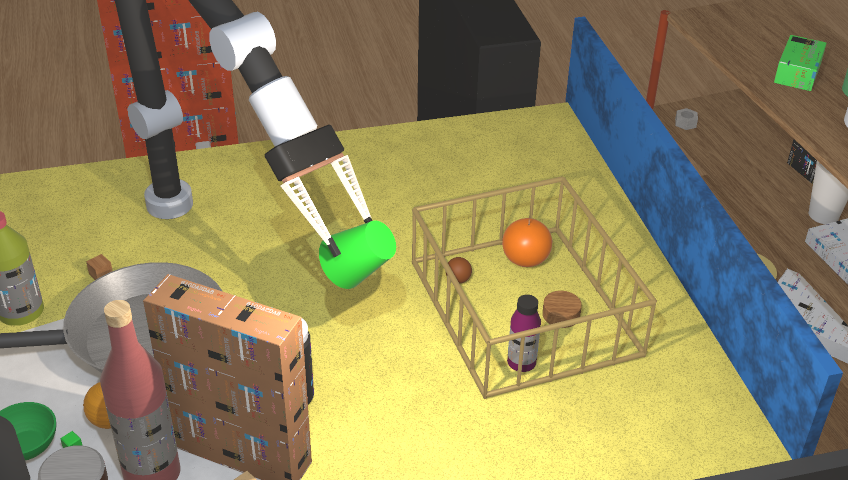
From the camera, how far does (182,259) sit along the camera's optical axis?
1869 mm

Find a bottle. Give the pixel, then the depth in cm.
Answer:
(521,324), 163.1 cm

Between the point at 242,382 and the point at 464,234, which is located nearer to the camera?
the point at 242,382

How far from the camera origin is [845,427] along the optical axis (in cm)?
185.8

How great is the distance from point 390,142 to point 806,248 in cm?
76.4

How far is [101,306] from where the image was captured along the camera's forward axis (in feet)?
5.78

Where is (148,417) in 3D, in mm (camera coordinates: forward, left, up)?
(1417, 342, -221)

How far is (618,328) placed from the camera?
5.417ft

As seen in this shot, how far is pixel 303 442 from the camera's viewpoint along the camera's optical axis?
149.9 centimetres

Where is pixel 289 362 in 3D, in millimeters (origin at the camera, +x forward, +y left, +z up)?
(1379, 163, -148)

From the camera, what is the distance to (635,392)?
1659 mm

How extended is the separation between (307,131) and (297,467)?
0.44 metres

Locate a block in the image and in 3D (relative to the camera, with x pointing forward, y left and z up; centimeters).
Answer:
(99, 266), at (181.0, 51.5, -4.2)

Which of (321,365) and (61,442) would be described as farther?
(321,365)

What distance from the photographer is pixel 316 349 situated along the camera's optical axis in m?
1.72

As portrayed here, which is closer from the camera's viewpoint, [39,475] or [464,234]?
[39,475]

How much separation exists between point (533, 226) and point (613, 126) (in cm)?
31.5

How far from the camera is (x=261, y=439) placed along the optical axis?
1468 millimetres

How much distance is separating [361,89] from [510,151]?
5.660 feet
